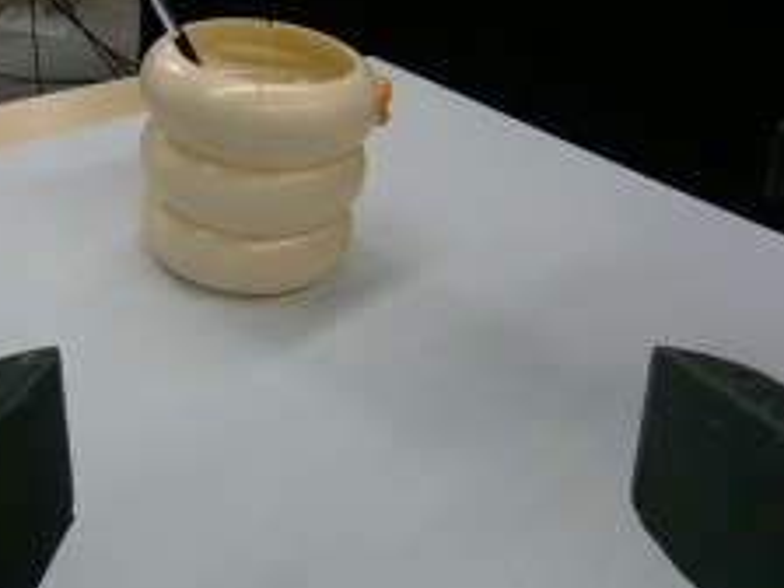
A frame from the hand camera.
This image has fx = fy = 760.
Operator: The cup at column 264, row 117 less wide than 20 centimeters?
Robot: Yes
